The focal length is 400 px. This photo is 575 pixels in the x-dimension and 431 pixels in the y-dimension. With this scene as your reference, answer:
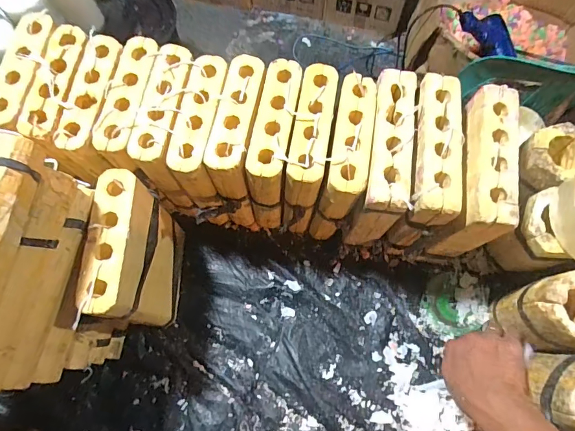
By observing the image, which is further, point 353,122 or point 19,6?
point 19,6

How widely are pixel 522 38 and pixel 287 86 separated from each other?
94.7 centimetres

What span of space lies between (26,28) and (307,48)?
1.317 metres

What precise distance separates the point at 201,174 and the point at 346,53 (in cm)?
128.1

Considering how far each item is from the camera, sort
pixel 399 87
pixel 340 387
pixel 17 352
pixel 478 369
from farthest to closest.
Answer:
pixel 340 387
pixel 399 87
pixel 478 369
pixel 17 352

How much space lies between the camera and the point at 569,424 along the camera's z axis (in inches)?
16.39

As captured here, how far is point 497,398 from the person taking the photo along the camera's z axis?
41.9cm

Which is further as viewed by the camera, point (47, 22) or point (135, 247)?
point (47, 22)

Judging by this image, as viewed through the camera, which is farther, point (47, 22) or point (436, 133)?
point (47, 22)

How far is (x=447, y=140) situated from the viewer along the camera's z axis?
46.5 cm

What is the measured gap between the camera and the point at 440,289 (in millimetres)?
607

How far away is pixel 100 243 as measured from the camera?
43.3cm

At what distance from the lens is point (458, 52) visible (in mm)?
922

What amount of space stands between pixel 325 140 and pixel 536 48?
95.6 centimetres

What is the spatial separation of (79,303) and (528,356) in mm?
532

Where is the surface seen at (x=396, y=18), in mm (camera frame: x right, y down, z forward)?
(427, -767, 1564)

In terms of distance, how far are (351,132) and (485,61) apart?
556mm

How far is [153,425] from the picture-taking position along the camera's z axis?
0.552 meters

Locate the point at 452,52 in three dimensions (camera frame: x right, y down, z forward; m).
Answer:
(0.385, -0.379, 0.926)

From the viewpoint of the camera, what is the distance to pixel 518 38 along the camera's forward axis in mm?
1099

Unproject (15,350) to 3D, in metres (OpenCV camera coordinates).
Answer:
(-0.252, 0.126, 0.375)

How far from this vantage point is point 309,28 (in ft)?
5.437

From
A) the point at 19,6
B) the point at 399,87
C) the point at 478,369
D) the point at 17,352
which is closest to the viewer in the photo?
the point at 17,352
